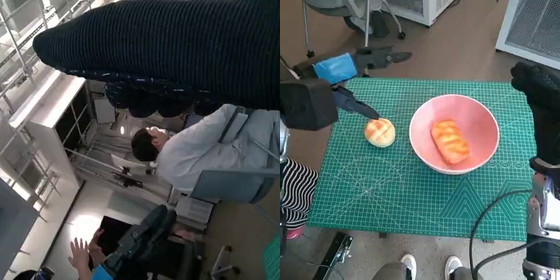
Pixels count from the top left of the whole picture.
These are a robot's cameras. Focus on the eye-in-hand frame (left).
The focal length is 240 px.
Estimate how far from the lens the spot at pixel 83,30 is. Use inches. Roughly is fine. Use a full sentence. Seen from the camera, the spot at pixel 83,30 lies at a depth of 3 inches.
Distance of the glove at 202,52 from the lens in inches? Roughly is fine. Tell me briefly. The camera depth at the glove at 202,52 is 3 inches.
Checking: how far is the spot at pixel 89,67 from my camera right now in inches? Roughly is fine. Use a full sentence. The camera is separated from the spot at pixel 89,67 by 3 inches.
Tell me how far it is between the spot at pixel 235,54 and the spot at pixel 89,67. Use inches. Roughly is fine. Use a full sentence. distance from the spot at pixel 235,54 to the spot at pixel 89,67 is roughly 2 inches
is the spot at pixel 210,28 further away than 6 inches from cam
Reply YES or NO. NO.
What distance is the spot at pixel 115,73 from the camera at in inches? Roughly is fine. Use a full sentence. The spot at pixel 115,73 is at a depth of 3 inches.
